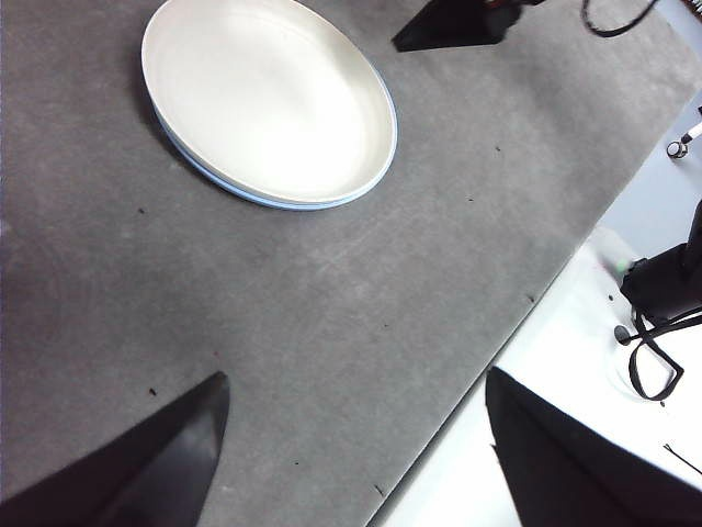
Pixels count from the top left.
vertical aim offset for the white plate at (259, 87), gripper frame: Up by 63 mm
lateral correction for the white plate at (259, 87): Left
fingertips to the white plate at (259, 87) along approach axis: 340 mm
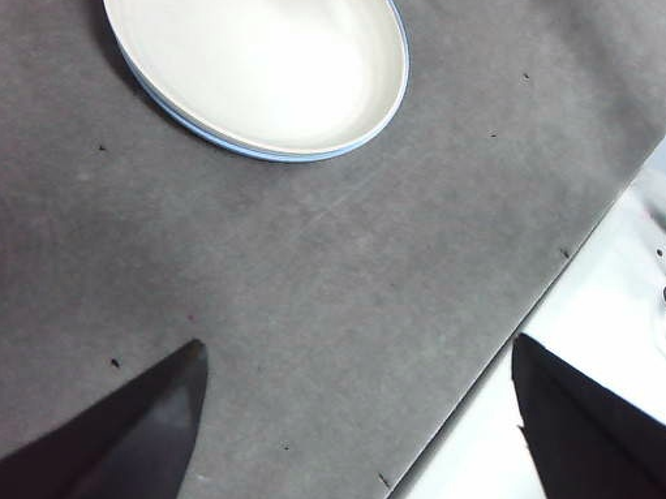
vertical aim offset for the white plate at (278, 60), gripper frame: Up by 25 mm
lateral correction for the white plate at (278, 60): Left
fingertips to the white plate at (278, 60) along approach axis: 319 mm
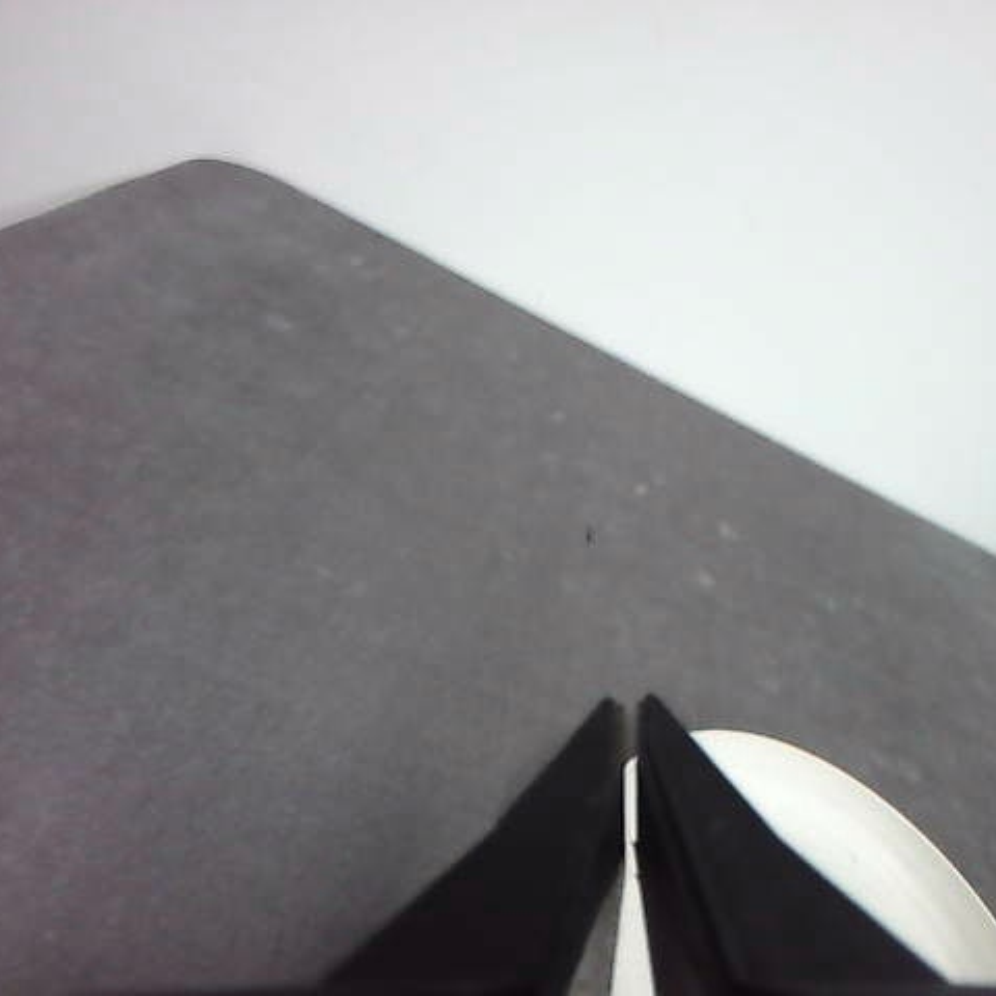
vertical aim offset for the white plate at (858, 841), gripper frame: Down by 213 mm
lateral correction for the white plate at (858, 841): Right
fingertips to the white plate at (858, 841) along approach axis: 229 mm
